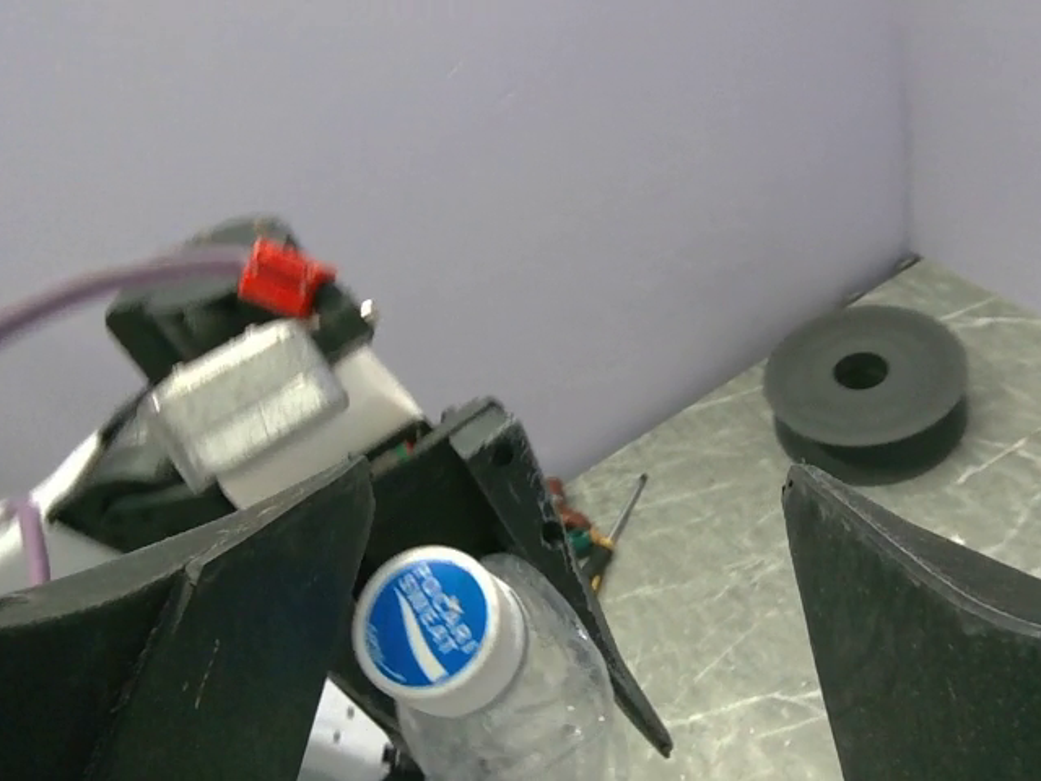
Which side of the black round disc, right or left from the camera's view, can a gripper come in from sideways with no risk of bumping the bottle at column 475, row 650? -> Right
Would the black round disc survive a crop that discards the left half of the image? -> Yes
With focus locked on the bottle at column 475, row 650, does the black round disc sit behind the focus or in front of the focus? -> Behind the focus
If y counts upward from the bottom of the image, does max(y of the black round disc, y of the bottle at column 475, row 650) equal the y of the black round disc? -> Yes
